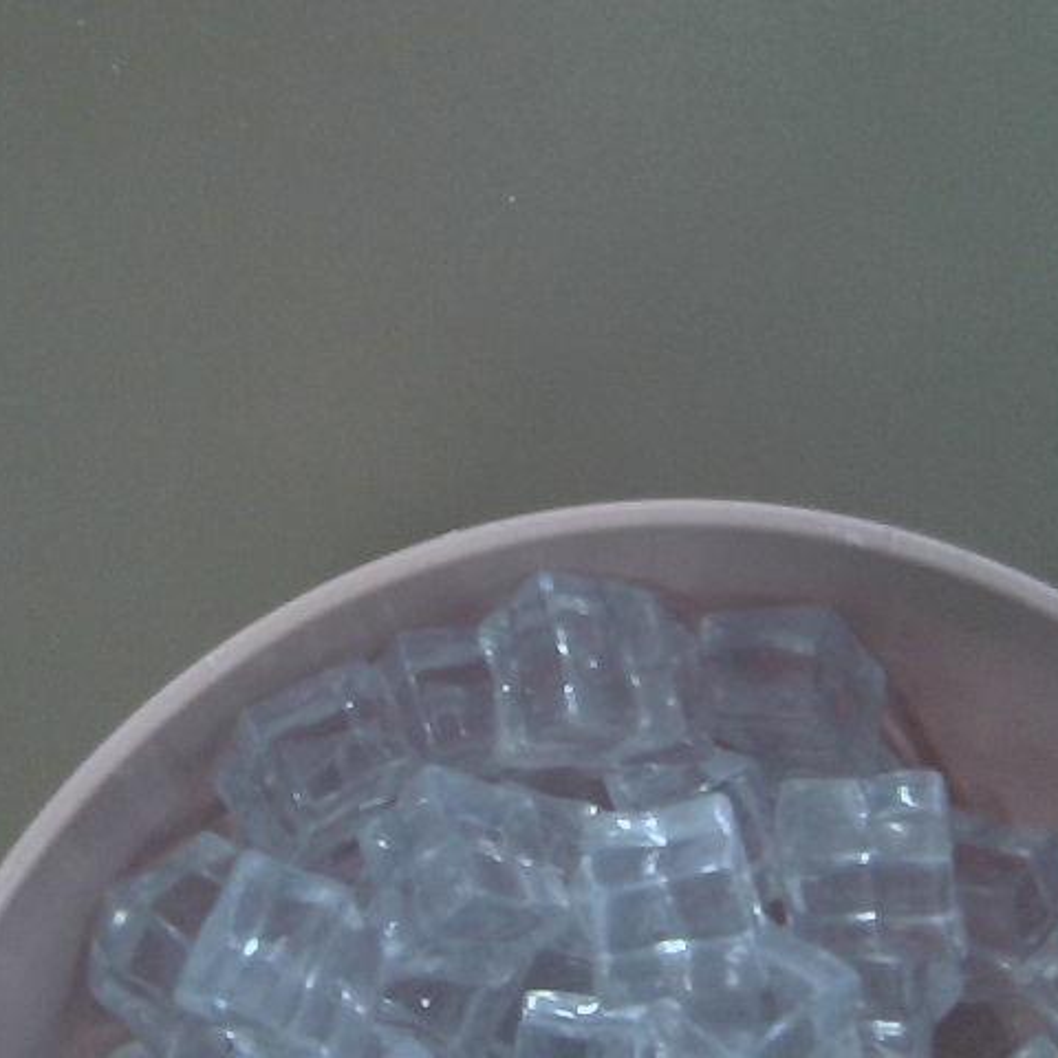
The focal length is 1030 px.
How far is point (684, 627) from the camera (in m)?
0.15
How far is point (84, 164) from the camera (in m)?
0.24
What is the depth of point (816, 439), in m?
0.23
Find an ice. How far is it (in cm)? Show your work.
Position in the image: (792, 688)
Edges: (699, 694), (884, 689)
Apparent size = sqrt((884 - 699)^2 + (694 - 689)^2) = 185 px
Physical size: about 2.9 cm
Depth = focal length * physical size / apparent size = 1030 * 2.9 / 185 = 16.1 cm
